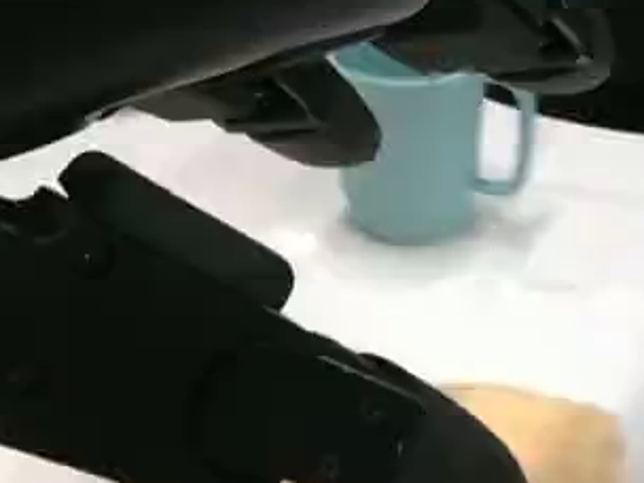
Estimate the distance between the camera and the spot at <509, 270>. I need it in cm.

41.9

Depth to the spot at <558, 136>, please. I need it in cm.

53.0

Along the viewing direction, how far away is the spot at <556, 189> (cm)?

47.9

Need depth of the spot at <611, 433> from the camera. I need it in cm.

27.9

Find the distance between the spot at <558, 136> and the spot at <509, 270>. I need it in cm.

15.1

